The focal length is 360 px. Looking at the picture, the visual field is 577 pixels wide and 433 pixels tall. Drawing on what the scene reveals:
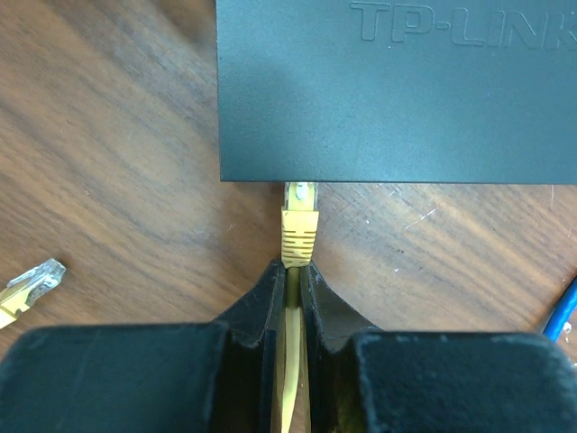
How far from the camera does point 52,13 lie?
0.393ft

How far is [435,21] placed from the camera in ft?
0.342

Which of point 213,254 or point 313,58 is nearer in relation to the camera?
point 313,58

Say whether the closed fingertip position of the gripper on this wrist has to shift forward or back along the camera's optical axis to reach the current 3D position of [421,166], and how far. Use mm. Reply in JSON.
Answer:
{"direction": "back", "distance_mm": 34}

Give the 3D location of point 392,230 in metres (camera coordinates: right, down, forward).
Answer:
(0.041, 0.004, 0.152)

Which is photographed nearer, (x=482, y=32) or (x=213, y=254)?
(x=482, y=32)

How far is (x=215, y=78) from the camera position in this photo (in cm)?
13.0

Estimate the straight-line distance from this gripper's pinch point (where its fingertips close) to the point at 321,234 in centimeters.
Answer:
1.8

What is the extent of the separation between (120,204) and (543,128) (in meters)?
0.154

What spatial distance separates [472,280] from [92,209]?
16.6 cm

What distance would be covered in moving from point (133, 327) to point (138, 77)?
0.391 feet

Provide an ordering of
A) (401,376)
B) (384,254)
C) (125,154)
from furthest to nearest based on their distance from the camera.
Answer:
(384,254) > (125,154) > (401,376)

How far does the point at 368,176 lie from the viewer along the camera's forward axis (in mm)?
114

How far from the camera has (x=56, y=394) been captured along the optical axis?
30 mm

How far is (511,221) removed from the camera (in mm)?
155

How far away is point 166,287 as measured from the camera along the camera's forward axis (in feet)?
0.491

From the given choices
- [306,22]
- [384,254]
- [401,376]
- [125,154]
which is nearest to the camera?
[401,376]

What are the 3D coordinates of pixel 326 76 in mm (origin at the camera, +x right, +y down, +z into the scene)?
(9, -44, 106)

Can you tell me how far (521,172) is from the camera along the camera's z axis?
4.68 inches

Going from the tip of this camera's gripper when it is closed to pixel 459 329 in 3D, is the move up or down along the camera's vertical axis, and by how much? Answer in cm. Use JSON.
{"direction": "down", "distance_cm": 3.3}

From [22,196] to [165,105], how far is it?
6.6 centimetres

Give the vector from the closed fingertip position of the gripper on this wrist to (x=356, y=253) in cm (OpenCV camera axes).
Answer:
(2.8, -0.4, 0.4)

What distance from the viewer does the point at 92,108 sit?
12.9 cm

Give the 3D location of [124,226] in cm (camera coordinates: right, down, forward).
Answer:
(-6.8, 0.2, 14.1)

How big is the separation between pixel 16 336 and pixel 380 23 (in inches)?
7.31

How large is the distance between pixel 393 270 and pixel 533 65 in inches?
3.55

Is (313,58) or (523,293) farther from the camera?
(523,293)
